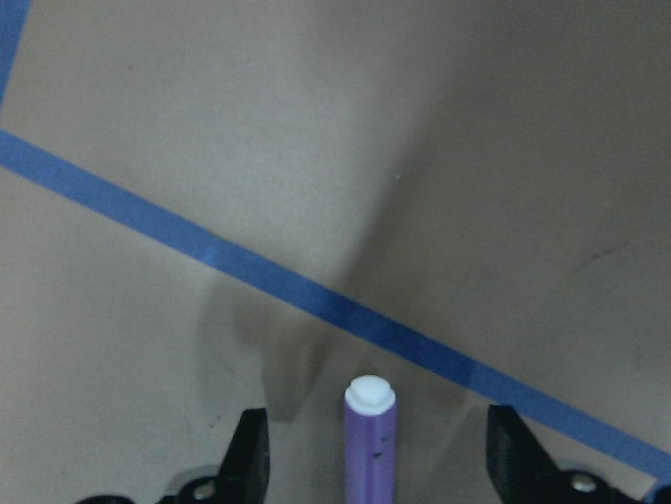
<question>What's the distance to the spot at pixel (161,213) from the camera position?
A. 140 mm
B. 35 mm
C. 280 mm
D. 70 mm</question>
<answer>A</answer>
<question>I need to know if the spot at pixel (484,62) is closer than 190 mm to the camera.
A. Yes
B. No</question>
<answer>A</answer>
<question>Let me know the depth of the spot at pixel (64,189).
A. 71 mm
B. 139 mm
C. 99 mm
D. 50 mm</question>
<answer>B</answer>
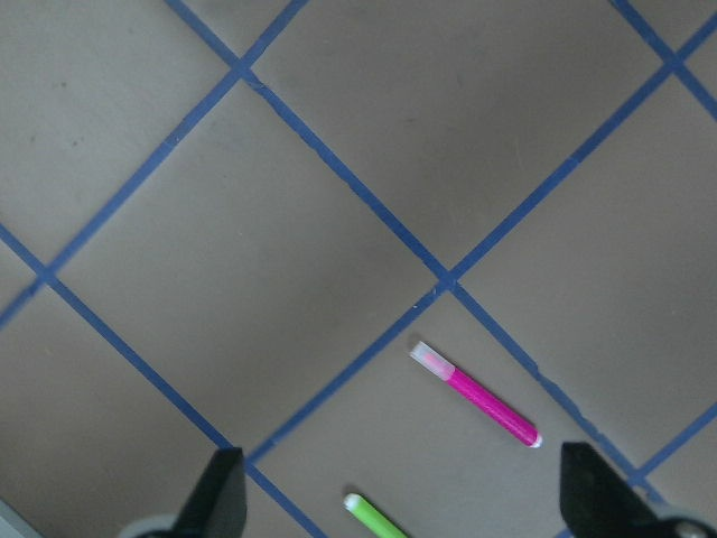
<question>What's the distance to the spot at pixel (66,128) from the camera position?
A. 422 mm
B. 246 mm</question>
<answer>A</answer>
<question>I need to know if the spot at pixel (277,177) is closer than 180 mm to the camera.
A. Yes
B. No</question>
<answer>B</answer>
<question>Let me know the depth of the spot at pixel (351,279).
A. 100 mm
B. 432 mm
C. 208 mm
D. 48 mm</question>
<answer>B</answer>
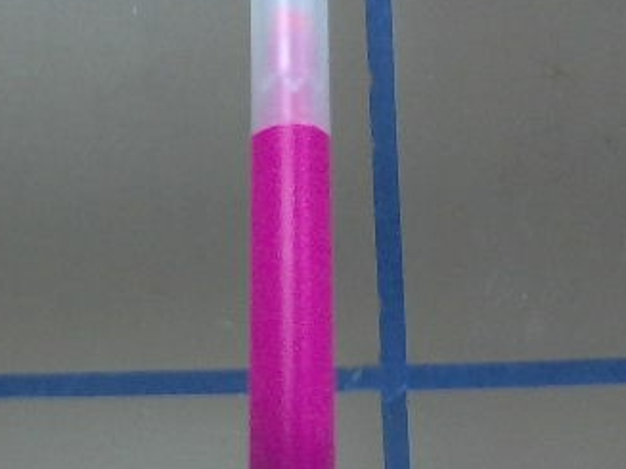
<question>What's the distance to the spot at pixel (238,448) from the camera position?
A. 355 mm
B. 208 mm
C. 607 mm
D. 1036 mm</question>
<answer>A</answer>
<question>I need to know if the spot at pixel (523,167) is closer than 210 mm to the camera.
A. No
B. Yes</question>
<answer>A</answer>
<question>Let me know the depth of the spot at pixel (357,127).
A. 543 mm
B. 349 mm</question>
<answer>B</answer>
